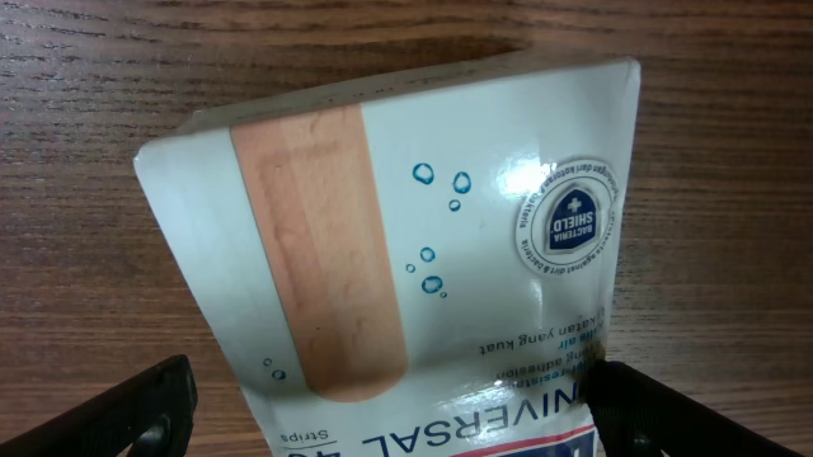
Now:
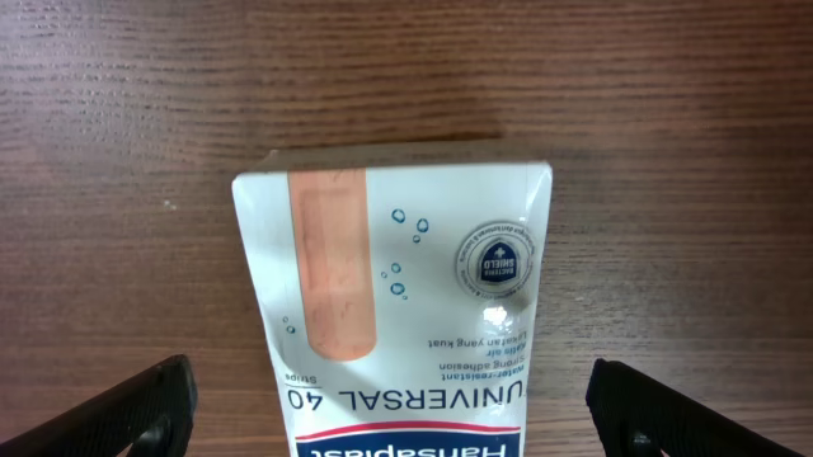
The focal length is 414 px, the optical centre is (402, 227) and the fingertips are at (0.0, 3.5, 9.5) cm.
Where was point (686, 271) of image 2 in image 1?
[711, 227]
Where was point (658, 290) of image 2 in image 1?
[676, 251]
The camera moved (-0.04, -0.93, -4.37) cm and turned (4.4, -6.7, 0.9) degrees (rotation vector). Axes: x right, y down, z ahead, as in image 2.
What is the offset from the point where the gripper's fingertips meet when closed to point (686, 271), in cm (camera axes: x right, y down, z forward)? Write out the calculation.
In image 1: (711, 227)
Lens distortion: small
Corrected for the turn = (711, 227) rotated by (-4.4, 6.7, -0.9) degrees = (795, 255)
Parallax in x = 795 - 686 = 109 px
Pixels from centre = 795 - 402 = 393 px
Depth = (focal length · move right - pixels from centre · move ahead) / parallax = (414 · (-0.04) - 393 · (-4.37)) / 109 = (-16.56 - (-1717.41)) / 109 = 1700.85 / 109 = 15.6 cm
Right of the camera = (x - centre x) · depth / focal length = (686 - 402) · 15.6 / 414 = 10.7 cm
Down from the camera = (y - centre y) · depth / focal length = (271 - 227) · 15.6 / 414 = 1.7 cm
Offset = (right, down, depth) - fingertips = (10.7, 1.7, 15.6) - (0.0, 3.5, 9.5) = (10.7, -1.8, 6.1) cm
Between the fingers? no
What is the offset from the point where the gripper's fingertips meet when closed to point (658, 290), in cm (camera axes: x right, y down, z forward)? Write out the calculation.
In image 1: (676, 251)
Lens distortion: small
Corrected for the turn = (676, 251) rotated by (-4.4, 6.7, -0.9) degrees = (755, 282)
Parallax in x = 755 - 658 = 97 px
Pixels from centre = 755 - 402 = 353 px
Depth = (focal length · move right - pixels from centre · move ahead) / parallax = (414 · (-0.04) - 353 · (-4.37)) / 97 = (-16.56 - (-1542.61)) / 97 = 1526.05 / 97 = 15.7 cm
Right of the camera = (x - centre x) · depth / focal length = (658 - 402) · 15.7 / 414 = 9.7 cm
Down from the camera = (y - centre y) · depth / focal length = (290 - 227) · 15.7 / 414 = 2.4 cm
Offset = (right, down, depth) - fingertips = (9.7, 2.4, 15.7) - (0.0, 3.5, 9.5) = (9.7, -1.1, 6.2) cm
Between the fingers? no
